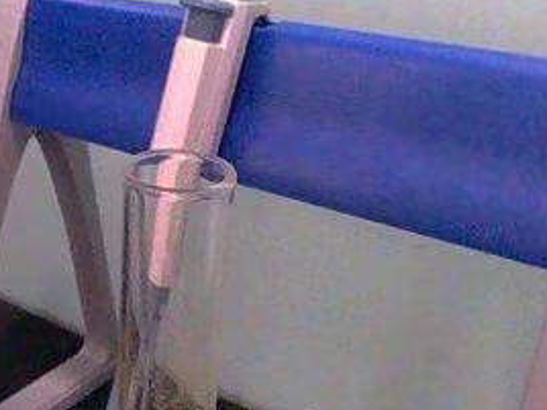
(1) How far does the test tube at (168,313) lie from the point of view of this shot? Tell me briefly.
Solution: Depth: 119 millimetres.
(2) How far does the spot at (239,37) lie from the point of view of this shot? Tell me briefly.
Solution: Depth: 313 millimetres.
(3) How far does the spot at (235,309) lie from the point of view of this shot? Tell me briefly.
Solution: Depth: 516 millimetres.
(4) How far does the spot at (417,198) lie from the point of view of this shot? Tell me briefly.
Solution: Depth: 303 millimetres.
